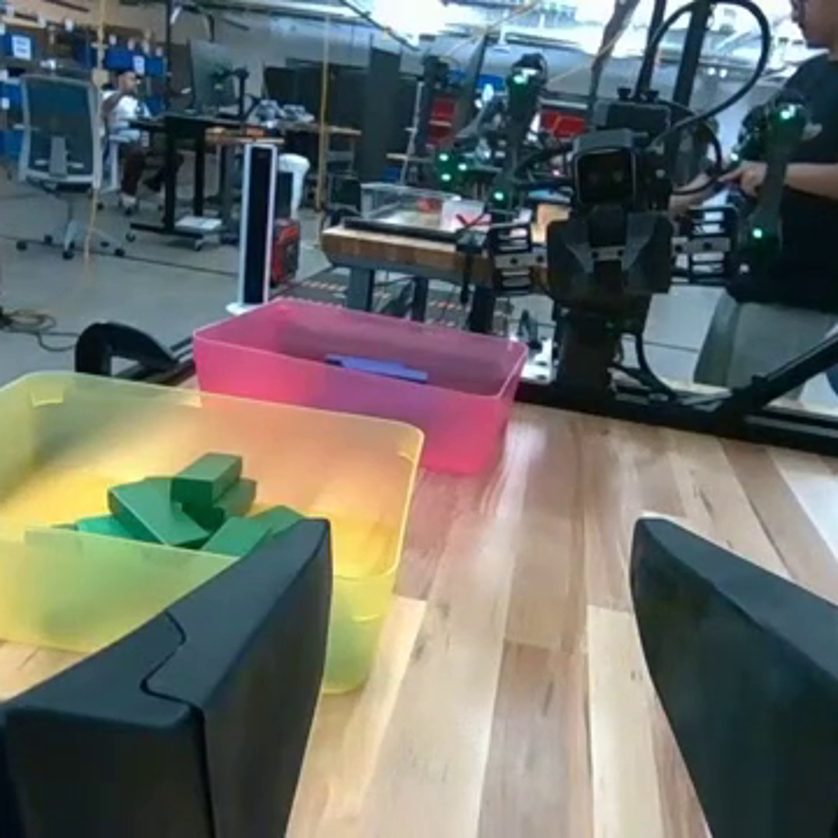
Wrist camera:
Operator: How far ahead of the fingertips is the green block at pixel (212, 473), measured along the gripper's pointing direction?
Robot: Roughly 11.7 inches ahead of the tips.
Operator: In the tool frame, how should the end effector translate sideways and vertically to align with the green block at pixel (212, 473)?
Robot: It's 5.1 inches left and 4.6 inches down in the gripper's frame.
